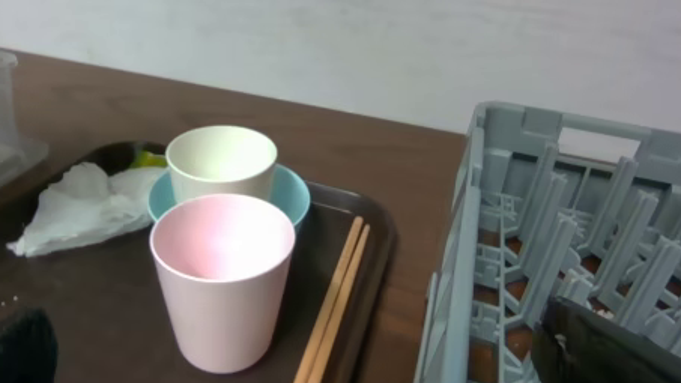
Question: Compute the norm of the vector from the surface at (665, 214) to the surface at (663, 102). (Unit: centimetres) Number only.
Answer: 17.6

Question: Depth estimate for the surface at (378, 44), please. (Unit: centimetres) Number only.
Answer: 58.8

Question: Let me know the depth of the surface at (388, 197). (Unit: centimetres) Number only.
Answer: 47.0

